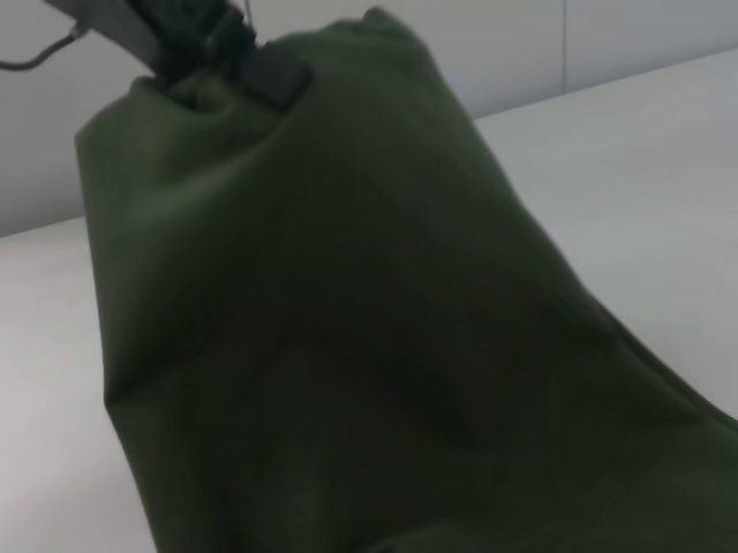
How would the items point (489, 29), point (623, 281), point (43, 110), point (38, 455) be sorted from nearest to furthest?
point (38, 455) → point (623, 281) → point (43, 110) → point (489, 29)

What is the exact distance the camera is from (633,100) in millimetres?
806

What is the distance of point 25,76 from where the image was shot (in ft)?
2.03

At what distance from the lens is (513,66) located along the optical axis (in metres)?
0.83

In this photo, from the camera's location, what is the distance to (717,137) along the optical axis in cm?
64.9

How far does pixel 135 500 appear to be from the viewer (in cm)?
30.2

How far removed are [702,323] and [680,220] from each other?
143 millimetres

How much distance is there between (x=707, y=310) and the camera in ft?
1.26

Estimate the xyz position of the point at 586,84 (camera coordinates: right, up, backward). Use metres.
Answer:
(0.266, 0.247, -0.891)

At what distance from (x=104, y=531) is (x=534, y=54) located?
0.73m

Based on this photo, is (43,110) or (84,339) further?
(43,110)

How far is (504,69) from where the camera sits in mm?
829

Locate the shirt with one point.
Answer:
(345,322)

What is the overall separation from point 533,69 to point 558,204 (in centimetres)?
35.8

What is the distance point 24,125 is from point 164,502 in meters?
0.47

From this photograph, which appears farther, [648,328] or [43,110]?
[43,110]

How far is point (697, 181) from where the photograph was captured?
1.836ft

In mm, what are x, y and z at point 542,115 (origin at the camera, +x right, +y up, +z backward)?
(189, 186, -797)
